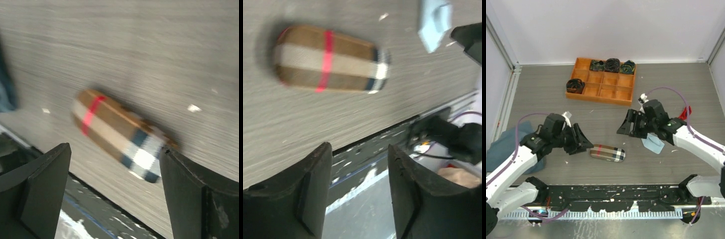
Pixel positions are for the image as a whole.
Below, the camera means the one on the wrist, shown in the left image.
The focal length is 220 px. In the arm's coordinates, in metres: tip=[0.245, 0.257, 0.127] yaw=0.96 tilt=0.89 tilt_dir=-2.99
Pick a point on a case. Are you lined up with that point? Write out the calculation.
Case: pixel (120, 132)
Where the gripper would land, going straight down: (181, 116)
Error right in the picture ≈ -0.056 m
Error up in the picture ≈ -0.022 m
Picture right, in the arm's axes = (cos(yaw), sin(yaw)) = (cos(0.96), sin(0.96)) = (0.574, 0.819)
Picture up, in the arm's axes = (-sin(yaw), cos(yaw)) = (-0.819, 0.574)
Move = error right × picture right + error up × picture up = -0.056 × (0.574, 0.819) + (-0.022) × (-0.819, 0.574) = (-0.014, -0.058) m
Target = tip + move = (0.245, 0.257) + (-0.014, -0.058) = (0.231, 0.199) m
Length of the move = √((-0.014)² + (-0.058)²) = 0.060 m
Lined up (within 0.02 m)? 0.060 ≥ 0.02, so no
